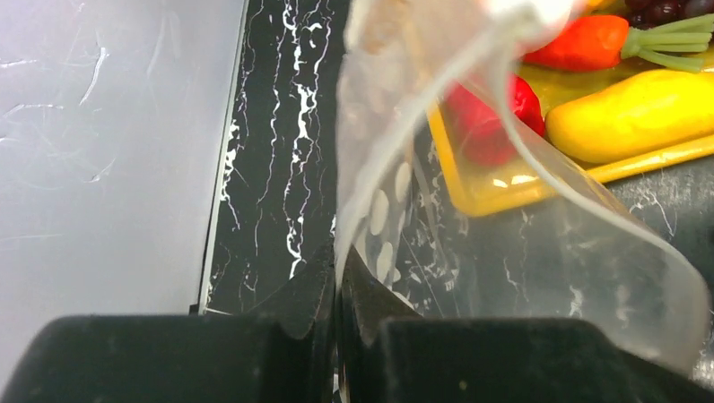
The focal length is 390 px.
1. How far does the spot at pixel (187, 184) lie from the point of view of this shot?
47.0 centimetres.
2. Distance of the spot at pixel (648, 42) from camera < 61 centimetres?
Yes.
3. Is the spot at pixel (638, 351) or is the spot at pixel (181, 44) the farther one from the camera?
The spot at pixel (181, 44).
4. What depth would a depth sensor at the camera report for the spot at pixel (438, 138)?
32.1 centimetres.
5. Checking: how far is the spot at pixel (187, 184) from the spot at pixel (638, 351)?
48.3 centimetres.
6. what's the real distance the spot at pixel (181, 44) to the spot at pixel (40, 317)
31.1 centimetres.
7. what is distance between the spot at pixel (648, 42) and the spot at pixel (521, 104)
9.9 centimetres.
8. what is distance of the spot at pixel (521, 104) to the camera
29.9 centimetres.
